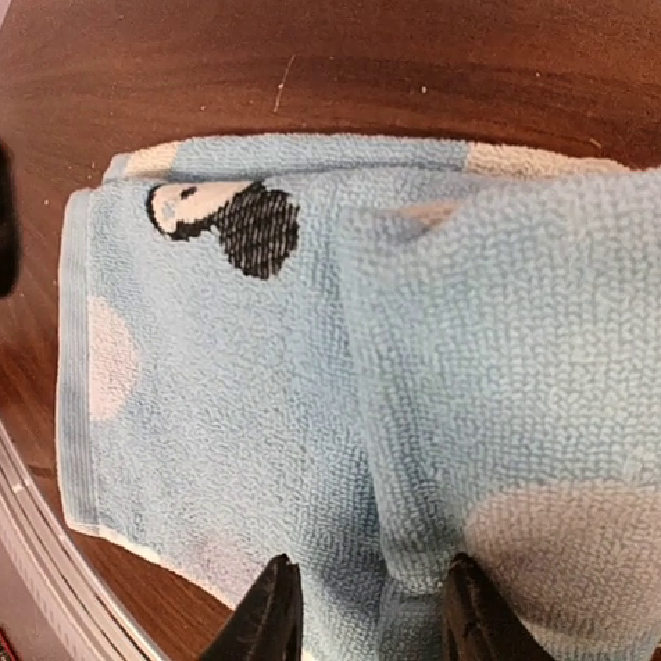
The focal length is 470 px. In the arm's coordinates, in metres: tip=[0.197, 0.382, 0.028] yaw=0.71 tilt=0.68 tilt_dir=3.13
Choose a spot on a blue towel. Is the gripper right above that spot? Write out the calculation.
Blue towel: pixel (371, 358)
Going straight down, the gripper lands at: (382, 568)
Offset right in the picture ≈ 0.009 m, ignoring height (the point only appears left of the landing spot because of the viewpoint)
Offset up in the picture ≈ 0.049 m
Picture right, in the arm's axes = (cos(yaw), sin(yaw)) = (cos(0.71), sin(0.71)) = (0.758, 0.652)
Picture up, in the arm's axes = (-sin(yaw), cos(yaw)) = (-0.652, 0.758)
Move = offset right · picture right + offset up · picture up = 0.009 · (0.758, 0.652) + 0.049 · (-0.652, 0.758) = (-0.025, 0.043) m
Target = tip + move = (0.197, 0.382) + (-0.025, 0.043) = (0.172, 0.425) m
Length of the move = √((-0.025)² + 0.043²) = 0.050 m
Lined up (within 0.02 m)? 0.050 ≥ 0.02, so no
